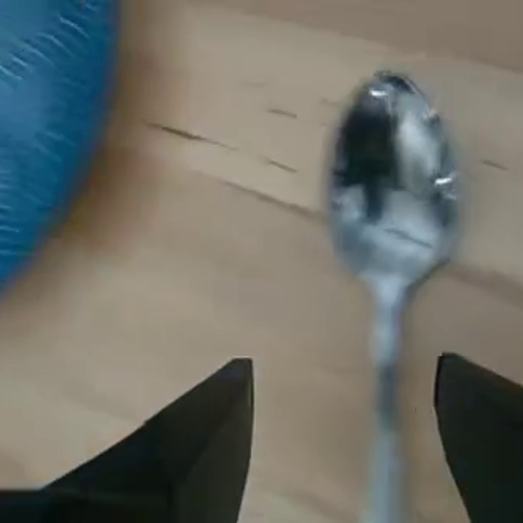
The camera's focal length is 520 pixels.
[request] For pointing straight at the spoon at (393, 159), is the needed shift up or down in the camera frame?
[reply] up
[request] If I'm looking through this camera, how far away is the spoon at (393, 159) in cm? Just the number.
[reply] 15.6
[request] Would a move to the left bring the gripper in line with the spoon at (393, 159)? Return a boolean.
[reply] False
